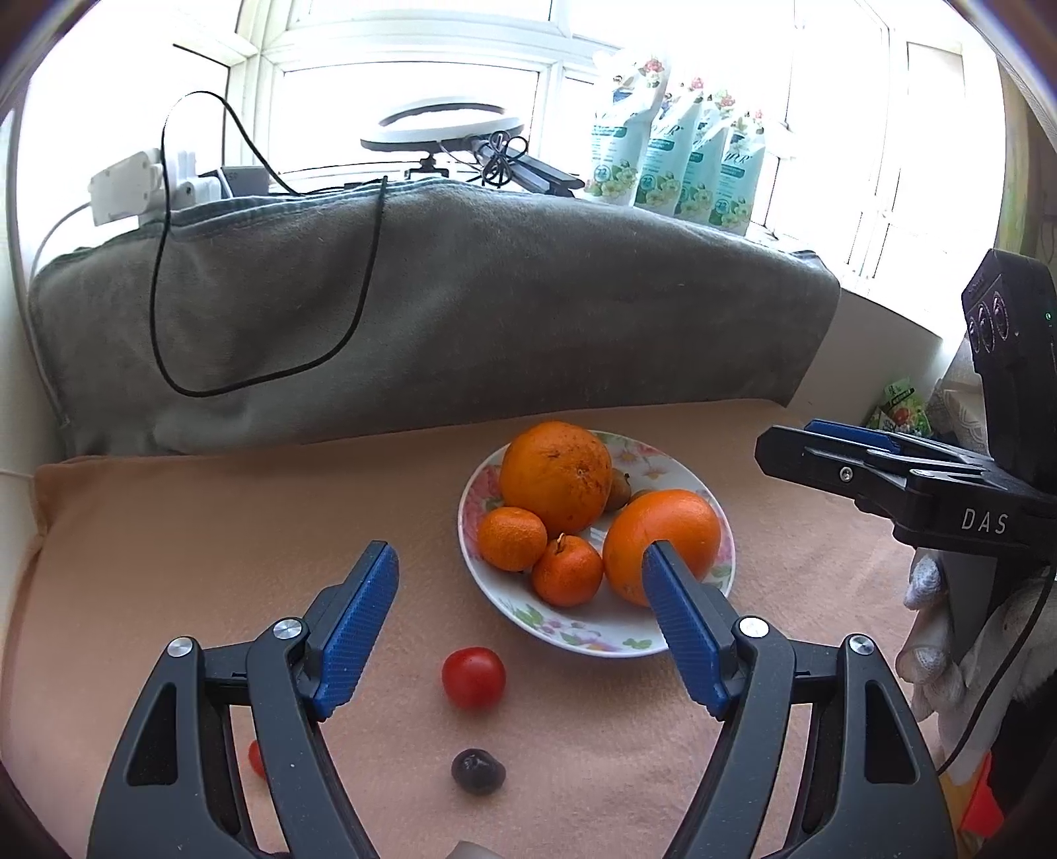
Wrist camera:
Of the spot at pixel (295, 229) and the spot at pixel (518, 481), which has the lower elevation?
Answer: spot at pixel (518, 481)
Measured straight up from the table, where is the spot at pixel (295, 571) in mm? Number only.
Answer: 0
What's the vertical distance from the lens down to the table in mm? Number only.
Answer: 218
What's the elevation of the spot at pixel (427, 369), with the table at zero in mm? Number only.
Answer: 74
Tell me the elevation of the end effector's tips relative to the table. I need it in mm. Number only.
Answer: 107
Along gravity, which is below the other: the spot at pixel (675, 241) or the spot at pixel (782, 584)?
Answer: spot at pixel (782, 584)
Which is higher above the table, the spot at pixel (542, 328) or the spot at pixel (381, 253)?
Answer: spot at pixel (381, 253)
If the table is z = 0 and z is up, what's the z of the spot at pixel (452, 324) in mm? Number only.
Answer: 104
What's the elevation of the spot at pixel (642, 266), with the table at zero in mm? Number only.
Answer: 146
